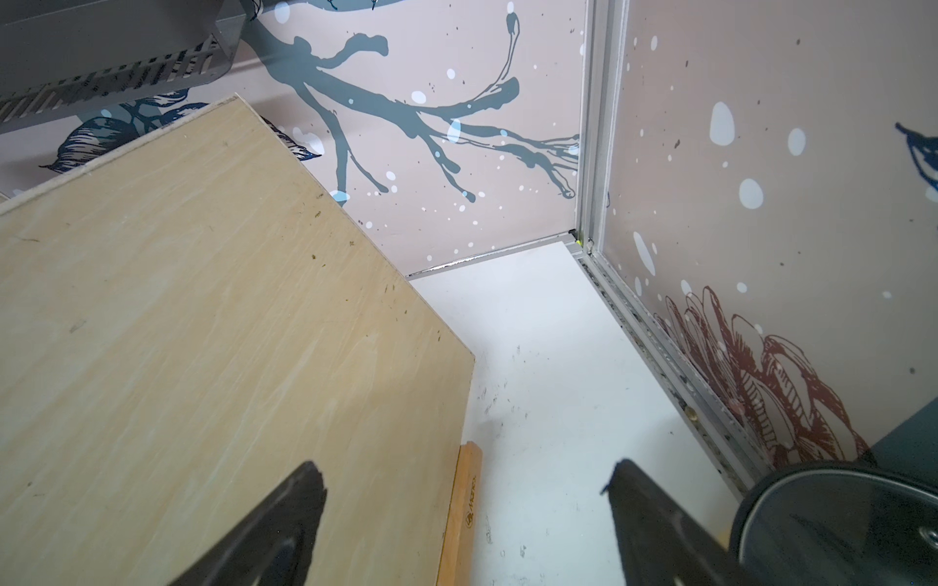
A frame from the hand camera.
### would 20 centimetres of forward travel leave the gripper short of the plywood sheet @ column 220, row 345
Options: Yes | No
No

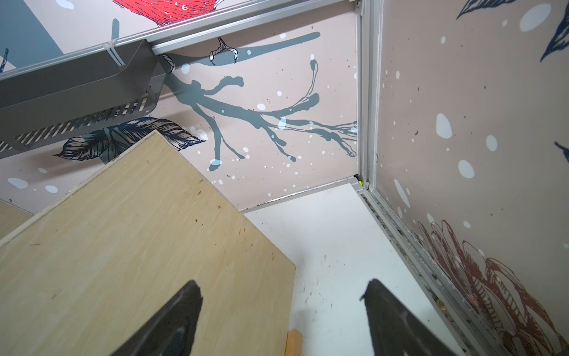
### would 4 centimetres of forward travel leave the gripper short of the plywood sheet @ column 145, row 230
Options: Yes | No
Yes

